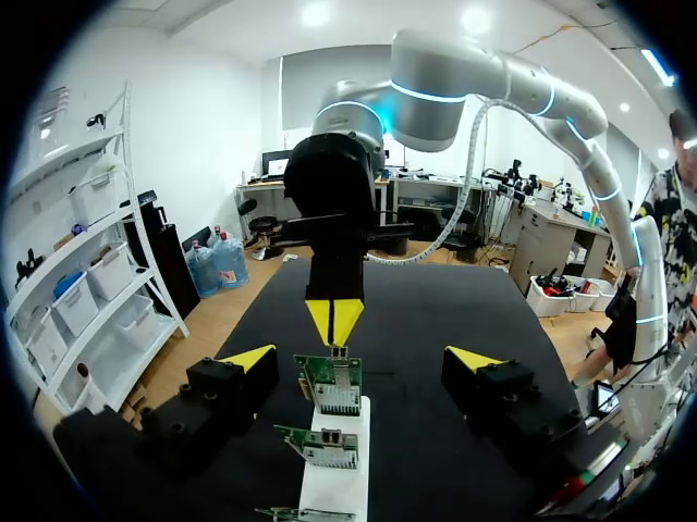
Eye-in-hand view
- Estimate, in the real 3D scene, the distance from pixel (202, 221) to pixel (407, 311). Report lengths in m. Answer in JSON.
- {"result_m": 2.294}
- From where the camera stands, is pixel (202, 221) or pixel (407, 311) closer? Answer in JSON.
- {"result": "pixel (407, 311)"}
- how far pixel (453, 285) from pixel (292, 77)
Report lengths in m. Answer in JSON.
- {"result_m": 3.341}
